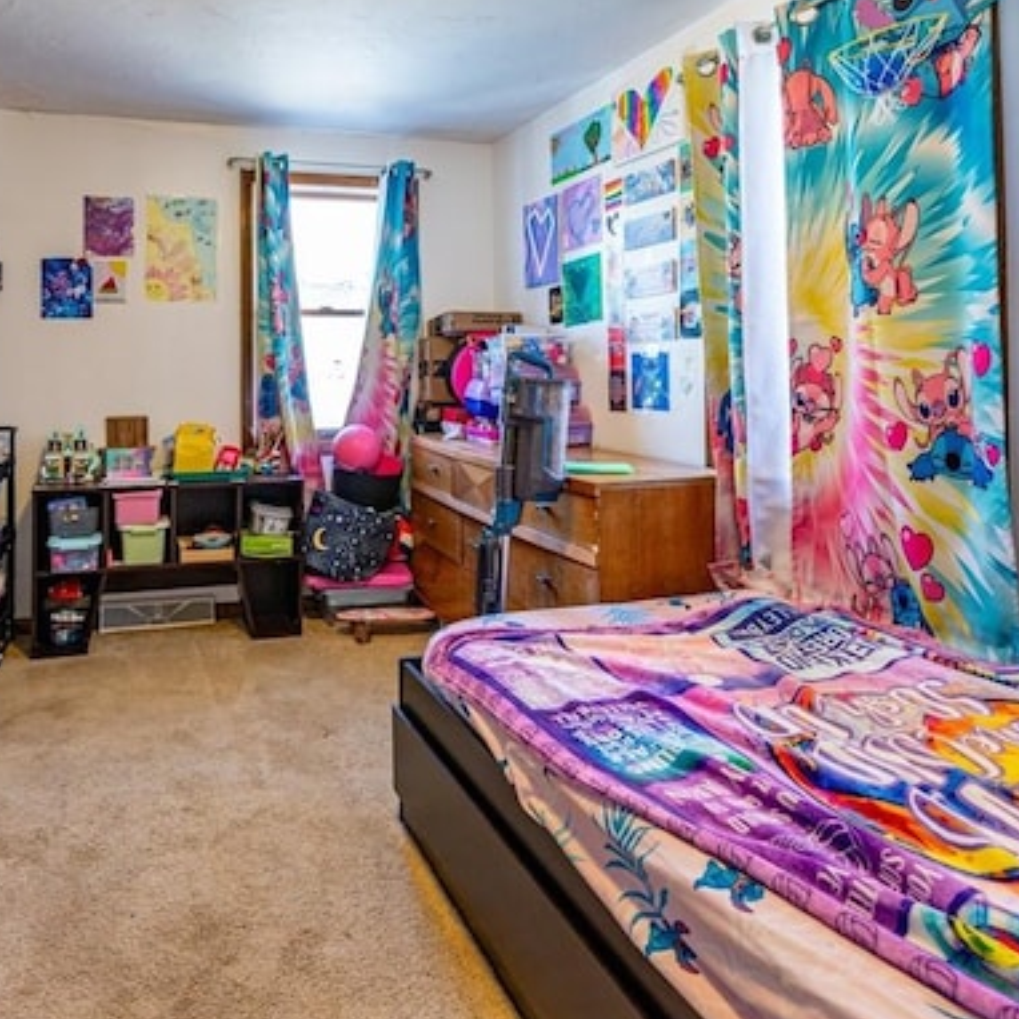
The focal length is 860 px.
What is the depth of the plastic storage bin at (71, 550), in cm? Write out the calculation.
Opposite edges: (47, 552), (101, 552)
Physical size ≈ 22.1 cm
Size in the image = 101 - 47 = 54 px
Depth = focal length · physical size / size in the image = 860 · 22.1 / 54 = 352.0 cm
